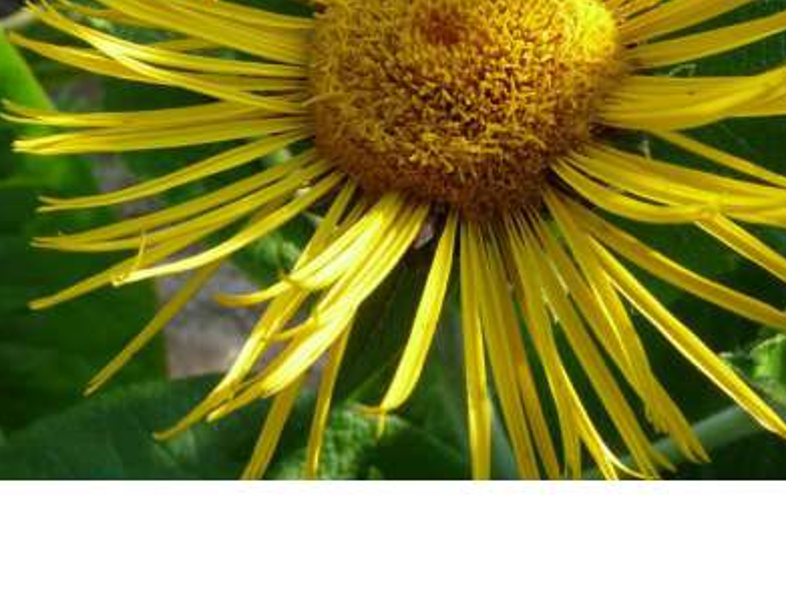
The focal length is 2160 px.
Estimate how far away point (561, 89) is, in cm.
19.5
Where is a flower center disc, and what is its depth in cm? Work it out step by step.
Location: (459, 71)
Opposite edges: (314, 119), (616, 23)
Apparent size = √((616 - 314)² + (119 - 23)²) = 317 px
Real size ≈ 2.9 cm
Distance = focal length × real size / apparent size = 2160 × 2.9 / 317 = 19.8 cm
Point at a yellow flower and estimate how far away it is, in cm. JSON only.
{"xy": [475, 101], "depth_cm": 19.5}
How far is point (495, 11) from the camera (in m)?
0.198
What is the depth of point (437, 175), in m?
0.193
